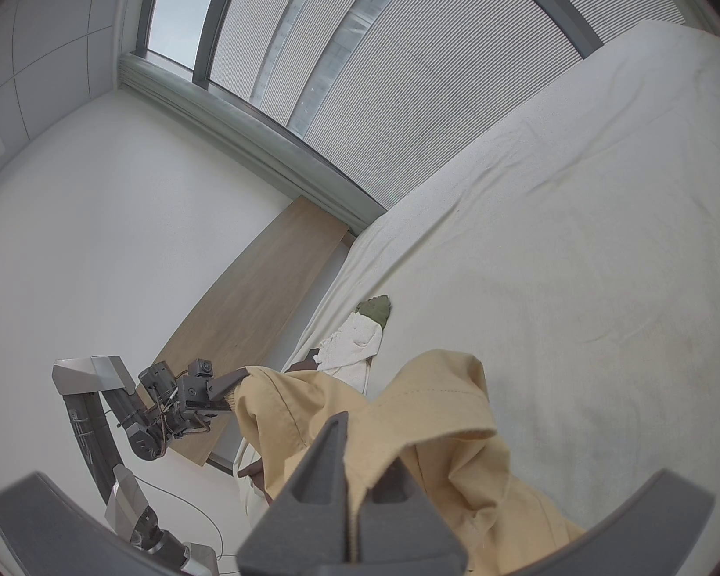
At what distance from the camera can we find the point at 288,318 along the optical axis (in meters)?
1.05

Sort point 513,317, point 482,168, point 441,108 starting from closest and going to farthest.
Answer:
point 513,317, point 482,168, point 441,108

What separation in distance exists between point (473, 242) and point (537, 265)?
0.549 feet

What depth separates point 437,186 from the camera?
819 mm

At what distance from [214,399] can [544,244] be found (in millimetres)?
502

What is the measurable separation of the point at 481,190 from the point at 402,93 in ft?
2.60

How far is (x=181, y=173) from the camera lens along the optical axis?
105.6 cm

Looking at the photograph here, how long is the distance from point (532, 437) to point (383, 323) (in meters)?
0.37

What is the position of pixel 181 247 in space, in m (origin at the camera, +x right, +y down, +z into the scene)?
(-0.893, -0.212, 0.945)

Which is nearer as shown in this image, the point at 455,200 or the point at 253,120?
the point at 455,200

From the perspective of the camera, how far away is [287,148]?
44.95 inches

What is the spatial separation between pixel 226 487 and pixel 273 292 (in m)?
0.92

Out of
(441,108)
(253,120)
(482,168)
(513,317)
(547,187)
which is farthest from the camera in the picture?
(253,120)

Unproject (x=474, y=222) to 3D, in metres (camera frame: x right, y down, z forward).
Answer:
(0.245, -0.139, 0.449)

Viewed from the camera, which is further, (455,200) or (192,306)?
(192,306)

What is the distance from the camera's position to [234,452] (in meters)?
0.73

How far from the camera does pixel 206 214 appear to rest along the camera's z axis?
1.08m

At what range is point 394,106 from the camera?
0.95 m

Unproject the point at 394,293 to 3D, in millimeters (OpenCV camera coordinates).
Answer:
(84, 13, 561)

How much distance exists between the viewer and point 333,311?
867mm

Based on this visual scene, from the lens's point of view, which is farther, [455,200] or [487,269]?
[455,200]

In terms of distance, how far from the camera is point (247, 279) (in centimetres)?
102.8

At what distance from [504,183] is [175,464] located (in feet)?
4.65
